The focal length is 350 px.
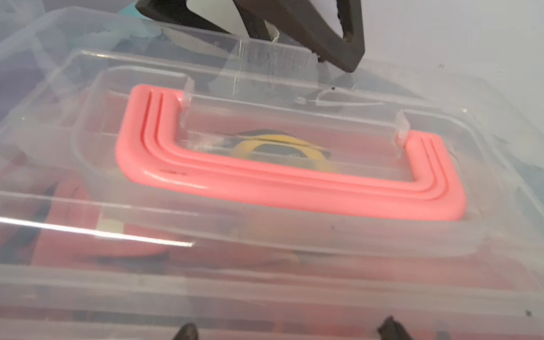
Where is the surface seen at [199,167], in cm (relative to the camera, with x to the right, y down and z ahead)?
(-2.4, -0.1, 11.8)

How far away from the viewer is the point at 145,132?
0.121 m

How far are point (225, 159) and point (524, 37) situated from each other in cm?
44.0

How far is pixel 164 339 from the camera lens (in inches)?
4.16

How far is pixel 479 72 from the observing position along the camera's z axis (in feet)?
1.447

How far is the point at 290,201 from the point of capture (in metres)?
0.120

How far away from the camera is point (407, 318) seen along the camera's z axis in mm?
116

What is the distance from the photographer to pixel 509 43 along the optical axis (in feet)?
1.338

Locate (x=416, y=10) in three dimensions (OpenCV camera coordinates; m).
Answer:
(0.211, -0.217, 0.490)

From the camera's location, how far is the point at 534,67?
1.292 ft

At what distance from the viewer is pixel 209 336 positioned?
106 millimetres

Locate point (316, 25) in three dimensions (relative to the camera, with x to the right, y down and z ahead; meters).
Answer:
(0.016, -0.047, 0.118)

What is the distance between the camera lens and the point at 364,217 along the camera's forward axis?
122mm
